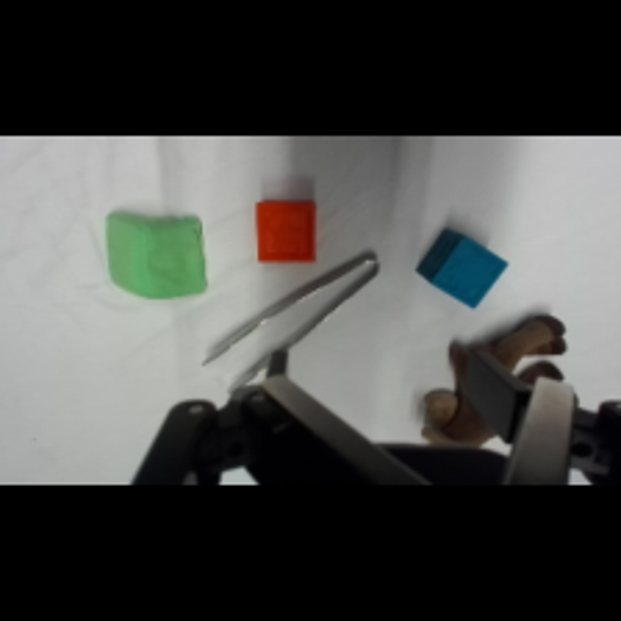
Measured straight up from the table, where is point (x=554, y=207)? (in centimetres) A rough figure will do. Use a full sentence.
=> Point (x=554, y=207) is 0 cm above the table.
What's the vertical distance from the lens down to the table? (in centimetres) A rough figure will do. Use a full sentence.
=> The lens's height over the table is 38 cm.
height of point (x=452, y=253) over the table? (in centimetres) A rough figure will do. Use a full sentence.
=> Point (x=452, y=253) is 4 cm above the table.
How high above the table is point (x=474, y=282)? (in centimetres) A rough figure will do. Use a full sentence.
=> Relative to the table, the height of point (x=474, y=282) is 5 cm.
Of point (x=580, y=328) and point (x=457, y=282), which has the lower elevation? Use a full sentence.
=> Of point (x=580, y=328) and point (x=457, y=282), point (x=580, y=328) is lower.
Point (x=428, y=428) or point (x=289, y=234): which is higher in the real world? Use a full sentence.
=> The one that's higher is point (x=289, y=234).
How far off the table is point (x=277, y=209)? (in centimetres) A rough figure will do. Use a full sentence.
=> Measured up from the table, point (x=277, y=209) is at 5 cm.
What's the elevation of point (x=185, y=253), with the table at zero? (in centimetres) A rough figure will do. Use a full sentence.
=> Measured up from the table, point (x=185, y=253) is at 2 cm.
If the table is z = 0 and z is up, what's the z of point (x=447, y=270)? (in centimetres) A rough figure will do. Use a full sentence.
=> Point (x=447, y=270) is 5 cm above the table.
